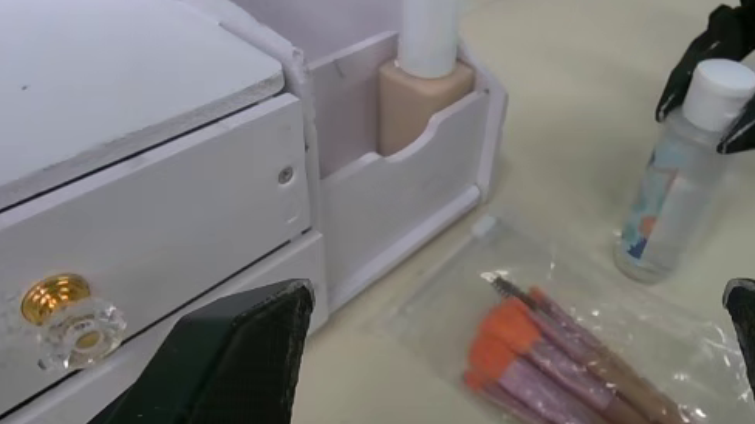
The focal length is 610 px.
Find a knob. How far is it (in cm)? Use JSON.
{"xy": [81, 327], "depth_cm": 14.5}
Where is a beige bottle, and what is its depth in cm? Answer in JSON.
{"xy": [424, 79], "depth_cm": 25.9}
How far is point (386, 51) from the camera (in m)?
0.263
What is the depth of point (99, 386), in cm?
16.3
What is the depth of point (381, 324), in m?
0.258
